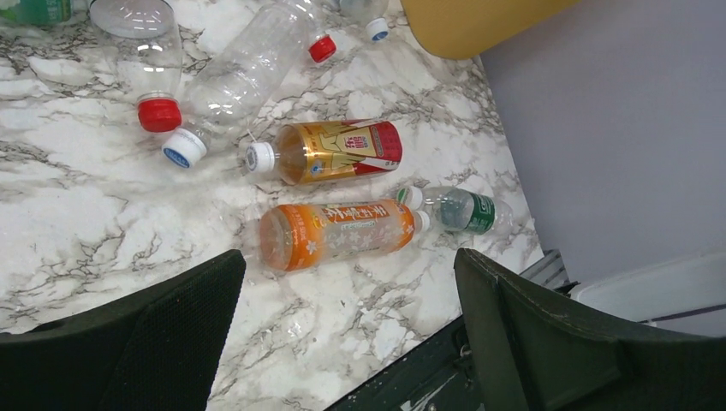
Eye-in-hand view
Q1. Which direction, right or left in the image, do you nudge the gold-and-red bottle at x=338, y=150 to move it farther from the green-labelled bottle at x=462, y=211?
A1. left

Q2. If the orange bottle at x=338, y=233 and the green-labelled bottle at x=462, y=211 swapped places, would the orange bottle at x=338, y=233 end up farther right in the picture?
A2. yes

